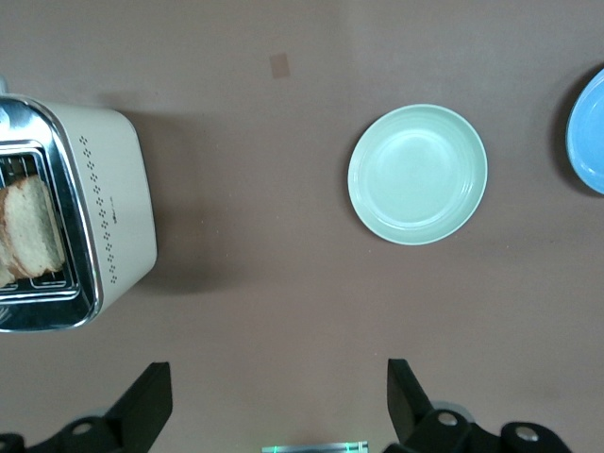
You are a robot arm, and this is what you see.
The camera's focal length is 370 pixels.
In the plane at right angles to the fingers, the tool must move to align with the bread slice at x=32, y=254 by 25.9 cm to the left and 2.1 cm up.
